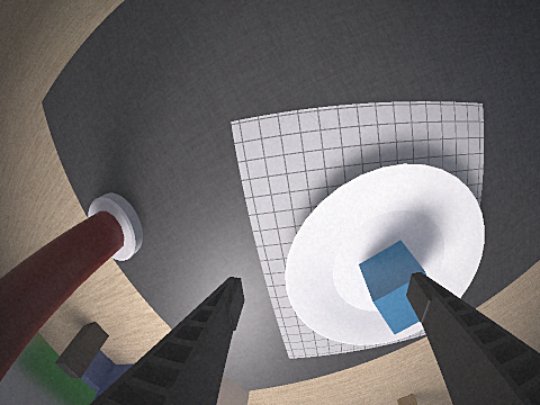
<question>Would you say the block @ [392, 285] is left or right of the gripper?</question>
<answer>Right</answer>
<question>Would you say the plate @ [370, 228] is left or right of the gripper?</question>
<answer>Right</answer>
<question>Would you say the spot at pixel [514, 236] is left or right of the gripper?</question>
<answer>Right</answer>
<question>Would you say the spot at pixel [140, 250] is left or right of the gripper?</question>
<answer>Left</answer>
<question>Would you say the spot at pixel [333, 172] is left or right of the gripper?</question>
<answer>Right</answer>
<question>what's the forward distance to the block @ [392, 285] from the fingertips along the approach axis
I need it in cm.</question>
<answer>9.5cm</answer>
